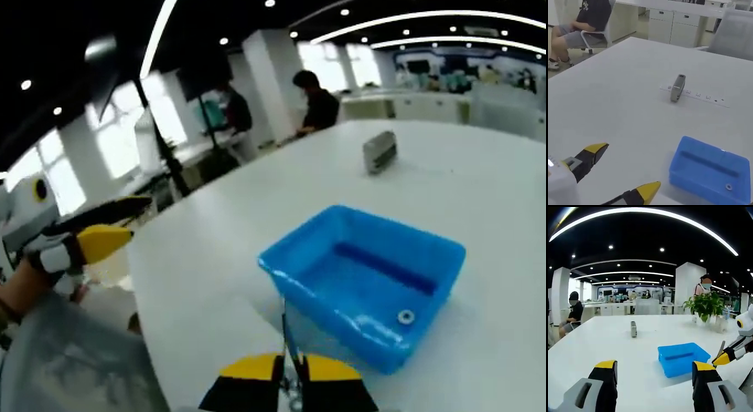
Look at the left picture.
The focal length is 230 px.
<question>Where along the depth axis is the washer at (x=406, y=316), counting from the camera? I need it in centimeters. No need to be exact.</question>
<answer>17 centimeters.</answer>
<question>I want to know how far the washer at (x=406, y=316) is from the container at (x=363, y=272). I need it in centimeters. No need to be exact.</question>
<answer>7 centimeters.</answer>
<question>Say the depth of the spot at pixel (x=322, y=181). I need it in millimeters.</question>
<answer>498 millimeters.</answer>
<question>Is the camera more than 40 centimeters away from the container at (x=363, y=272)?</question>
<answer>Nope.</answer>
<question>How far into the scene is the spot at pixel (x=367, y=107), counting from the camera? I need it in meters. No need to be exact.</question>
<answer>3.08 meters.</answer>
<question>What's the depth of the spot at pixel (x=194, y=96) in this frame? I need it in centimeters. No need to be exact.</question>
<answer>161 centimeters.</answer>
